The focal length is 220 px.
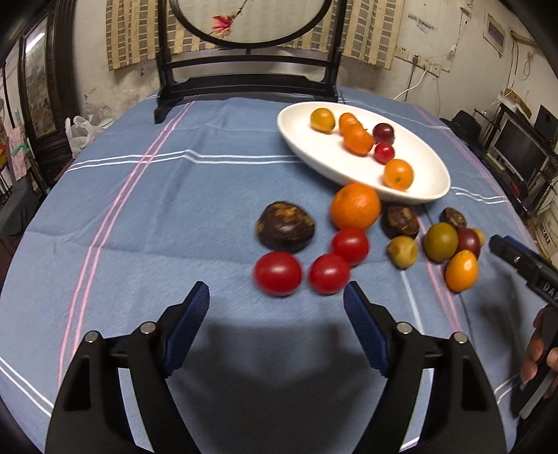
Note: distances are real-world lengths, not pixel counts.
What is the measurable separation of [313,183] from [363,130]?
0.11m

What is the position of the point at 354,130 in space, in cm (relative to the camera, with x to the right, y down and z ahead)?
(10.1, -12.8, 24.2)

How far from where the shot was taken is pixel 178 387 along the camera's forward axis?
0.319ft

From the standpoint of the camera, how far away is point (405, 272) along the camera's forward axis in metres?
0.16

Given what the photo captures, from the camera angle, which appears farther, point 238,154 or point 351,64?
point 351,64

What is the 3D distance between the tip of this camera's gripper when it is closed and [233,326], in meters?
0.04

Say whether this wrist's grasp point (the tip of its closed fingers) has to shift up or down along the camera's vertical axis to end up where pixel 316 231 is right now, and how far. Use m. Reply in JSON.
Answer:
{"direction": "up", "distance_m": 0.034}

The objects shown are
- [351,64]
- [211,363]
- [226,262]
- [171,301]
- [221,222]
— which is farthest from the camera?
[351,64]

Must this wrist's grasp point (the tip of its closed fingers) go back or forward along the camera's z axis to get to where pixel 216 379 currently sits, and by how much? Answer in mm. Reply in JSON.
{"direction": "back", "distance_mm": 26}

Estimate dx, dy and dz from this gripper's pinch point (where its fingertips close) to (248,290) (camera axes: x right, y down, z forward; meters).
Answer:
(-0.019, 0.007, 0.015)

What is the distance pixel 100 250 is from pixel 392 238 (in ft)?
0.90

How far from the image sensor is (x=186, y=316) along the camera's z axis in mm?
81

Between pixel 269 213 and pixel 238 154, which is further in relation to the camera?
pixel 238 154

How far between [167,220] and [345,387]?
193mm

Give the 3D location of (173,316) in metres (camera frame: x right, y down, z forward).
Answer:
(-0.043, 0.036, 0.077)

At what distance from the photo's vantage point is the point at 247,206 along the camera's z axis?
0.20 metres

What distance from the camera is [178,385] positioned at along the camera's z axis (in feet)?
0.32

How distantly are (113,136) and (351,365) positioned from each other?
0.45 meters

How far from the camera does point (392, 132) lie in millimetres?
269

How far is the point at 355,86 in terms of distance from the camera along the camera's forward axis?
0.91 meters

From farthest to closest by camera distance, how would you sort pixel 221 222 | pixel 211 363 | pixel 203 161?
pixel 203 161
pixel 221 222
pixel 211 363

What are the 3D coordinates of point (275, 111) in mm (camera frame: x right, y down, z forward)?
(0, -218, 354)

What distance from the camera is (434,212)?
0.22 meters

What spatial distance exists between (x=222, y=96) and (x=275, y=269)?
1.375ft

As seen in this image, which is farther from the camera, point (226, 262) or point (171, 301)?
point (226, 262)

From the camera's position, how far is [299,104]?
297mm

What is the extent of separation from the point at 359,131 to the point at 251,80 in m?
0.26
